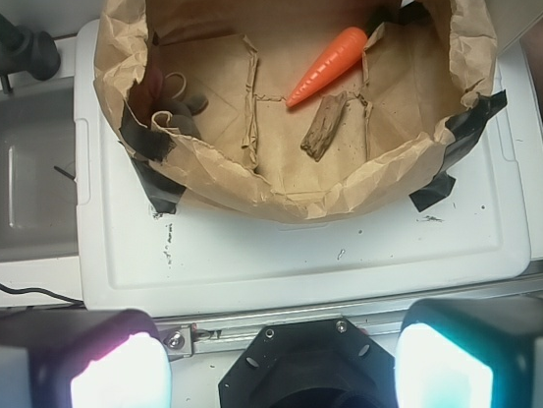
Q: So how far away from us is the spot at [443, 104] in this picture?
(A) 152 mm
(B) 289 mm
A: (B) 289 mm
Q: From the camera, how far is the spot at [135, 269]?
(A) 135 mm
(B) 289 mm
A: (B) 289 mm
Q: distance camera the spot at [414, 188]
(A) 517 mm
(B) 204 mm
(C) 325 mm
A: (B) 204 mm
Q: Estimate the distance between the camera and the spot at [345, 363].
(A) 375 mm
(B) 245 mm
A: (B) 245 mm
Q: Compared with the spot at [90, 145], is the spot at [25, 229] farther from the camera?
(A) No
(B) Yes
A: (B) Yes
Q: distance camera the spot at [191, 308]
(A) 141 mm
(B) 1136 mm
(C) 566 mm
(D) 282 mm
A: (D) 282 mm
